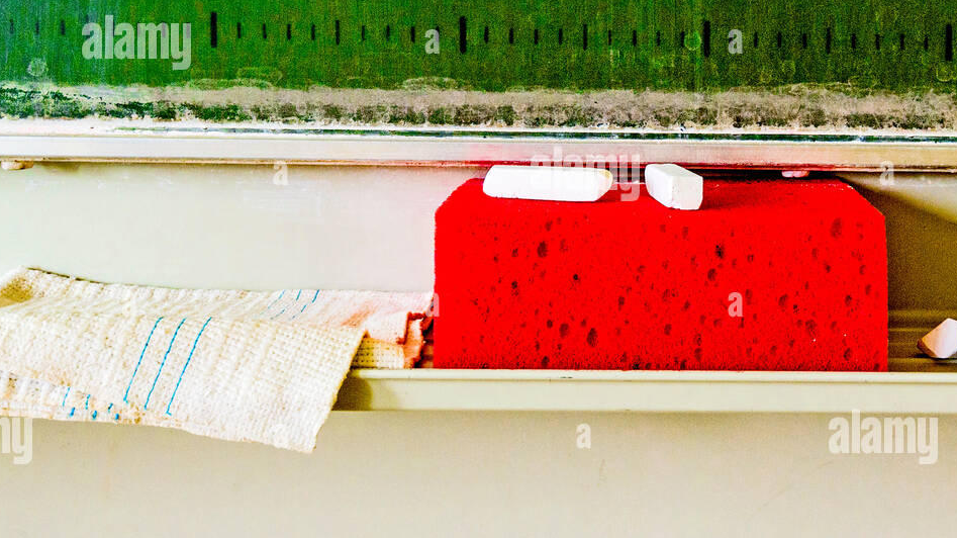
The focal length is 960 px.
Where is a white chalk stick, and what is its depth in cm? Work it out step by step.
Pixel: (547, 182)
Edge pixels: (485, 181), (611, 183)
Size in the image = √((611 − 485)² + (183 − 181)²) = 126 px
Physical size ≈ 5.1 cm
Depth = focal length × physical size / size in the image = 960 × 5.1 / 126 = 38.9 cm
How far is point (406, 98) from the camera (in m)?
0.449
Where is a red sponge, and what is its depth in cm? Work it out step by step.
Pixel: (663, 282)
Edge pixels: (439, 282), (883, 278)
Size in the image = √((883 − 439)² + (282 − 278)²) = 444 px
Physical size ≈ 17.4 cm
Depth = focal length × physical size / size in the image = 960 × 17.4 / 444 = 37.6 cm
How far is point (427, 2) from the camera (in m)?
0.447
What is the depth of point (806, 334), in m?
0.378
